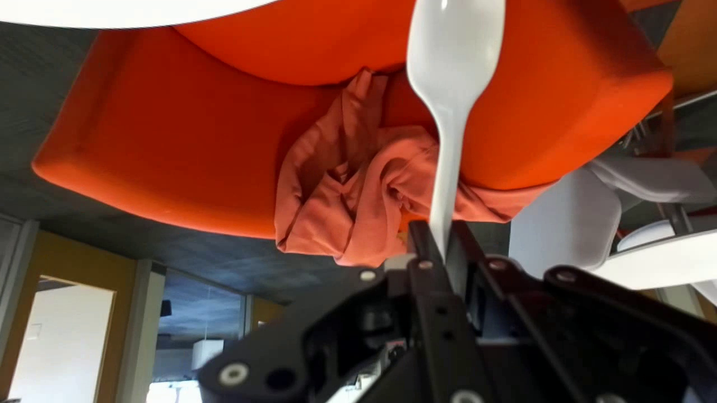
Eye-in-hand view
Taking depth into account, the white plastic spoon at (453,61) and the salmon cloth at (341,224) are 76 cm apart.
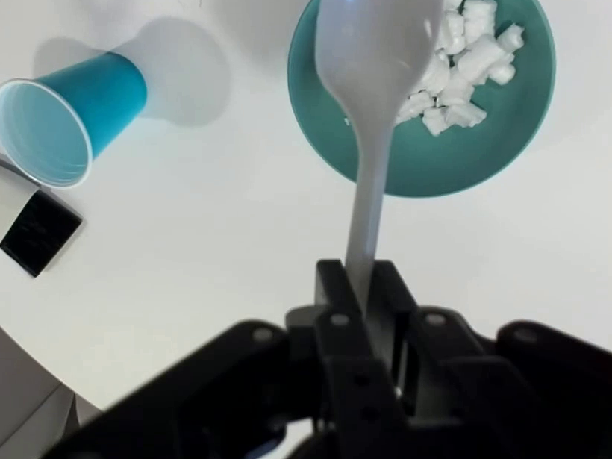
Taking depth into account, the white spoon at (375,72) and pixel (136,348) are 69 cm apart.
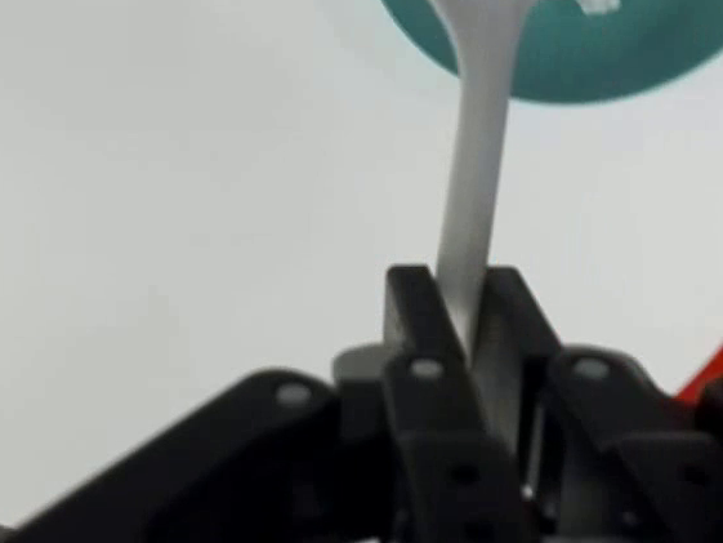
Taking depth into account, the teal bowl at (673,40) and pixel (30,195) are 39 cm apart.
